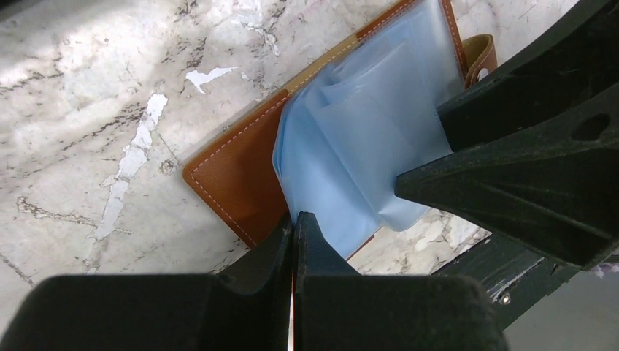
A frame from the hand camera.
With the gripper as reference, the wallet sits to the right.
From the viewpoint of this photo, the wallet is 6.0in away.
